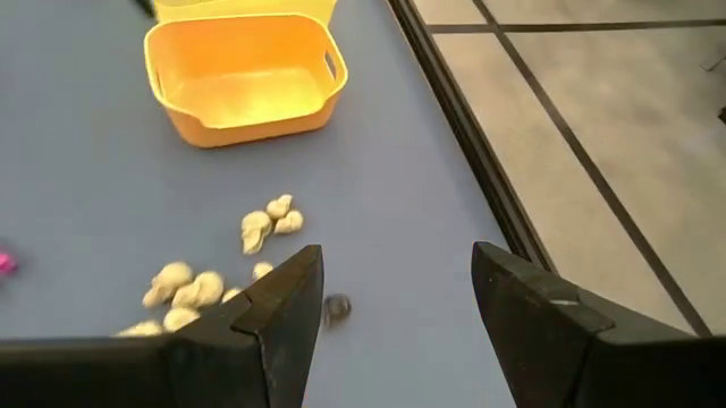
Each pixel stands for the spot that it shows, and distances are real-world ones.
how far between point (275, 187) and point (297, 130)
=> Roughly 0.059 m in a straight line.
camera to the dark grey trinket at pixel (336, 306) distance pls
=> That's 0.266 m.
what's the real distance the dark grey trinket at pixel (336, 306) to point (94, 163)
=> Around 0.226 m.
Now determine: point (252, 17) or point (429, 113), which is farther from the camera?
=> Point (429, 113) is farther.
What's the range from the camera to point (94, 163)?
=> Somewhere near 0.295 m.
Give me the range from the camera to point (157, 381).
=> 0.036 m, roughly.
